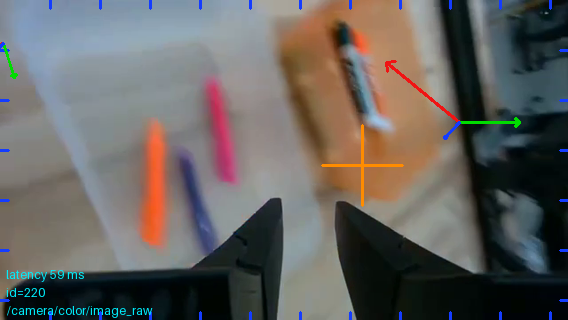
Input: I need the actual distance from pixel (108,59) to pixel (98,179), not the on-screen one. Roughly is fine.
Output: 8 centimeters
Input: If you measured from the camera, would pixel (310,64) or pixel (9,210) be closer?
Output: pixel (9,210)
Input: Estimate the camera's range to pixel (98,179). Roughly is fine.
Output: 19 centimeters
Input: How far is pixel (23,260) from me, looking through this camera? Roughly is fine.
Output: 17 centimeters
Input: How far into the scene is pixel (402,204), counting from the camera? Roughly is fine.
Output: 39 centimeters
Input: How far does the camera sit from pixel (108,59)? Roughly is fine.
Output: 19 centimeters
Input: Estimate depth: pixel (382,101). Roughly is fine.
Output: 34 centimeters
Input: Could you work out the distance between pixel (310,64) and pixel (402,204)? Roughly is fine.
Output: 24 centimeters
